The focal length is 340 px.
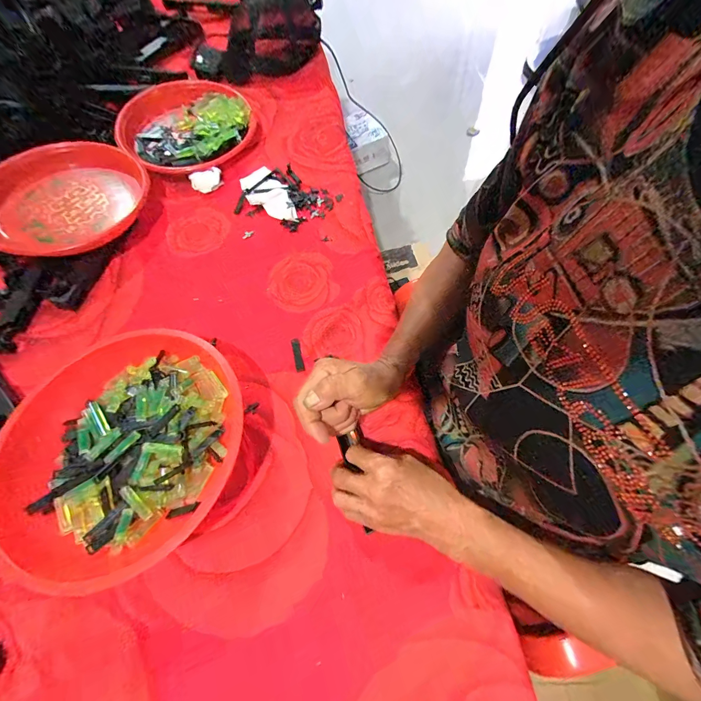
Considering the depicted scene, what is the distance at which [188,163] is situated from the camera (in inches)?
24.60

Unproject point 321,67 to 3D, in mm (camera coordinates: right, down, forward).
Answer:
(-66, -658, 781)

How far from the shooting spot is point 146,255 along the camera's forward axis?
1.779 feet

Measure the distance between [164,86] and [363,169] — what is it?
0.801 metres

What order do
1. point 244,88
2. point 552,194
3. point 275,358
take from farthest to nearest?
1. point 244,88
2. point 275,358
3. point 552,194

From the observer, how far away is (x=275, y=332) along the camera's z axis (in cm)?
45.9

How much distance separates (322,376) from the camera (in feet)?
0.999

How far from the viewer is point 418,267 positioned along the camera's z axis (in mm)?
900

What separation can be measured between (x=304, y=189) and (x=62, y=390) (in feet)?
1.504

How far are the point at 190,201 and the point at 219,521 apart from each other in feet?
1.757

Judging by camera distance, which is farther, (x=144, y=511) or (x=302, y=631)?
(x=144, y=511)

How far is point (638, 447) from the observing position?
173 millimetres

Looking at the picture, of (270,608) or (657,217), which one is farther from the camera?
(270,608)

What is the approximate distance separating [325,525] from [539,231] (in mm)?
319

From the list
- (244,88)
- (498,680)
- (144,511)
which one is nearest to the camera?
(498,680)

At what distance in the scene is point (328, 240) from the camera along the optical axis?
1.774 ft

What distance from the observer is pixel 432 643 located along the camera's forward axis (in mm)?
289

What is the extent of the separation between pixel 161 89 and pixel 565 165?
855mm

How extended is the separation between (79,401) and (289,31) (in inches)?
36.61

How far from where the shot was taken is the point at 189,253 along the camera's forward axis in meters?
0.546

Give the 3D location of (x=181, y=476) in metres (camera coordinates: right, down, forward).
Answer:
(-0.181, 0.135, 0.360)

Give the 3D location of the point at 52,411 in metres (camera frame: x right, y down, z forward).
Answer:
(-0.338, 0.068, 0.380)

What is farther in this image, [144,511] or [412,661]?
[144,511]
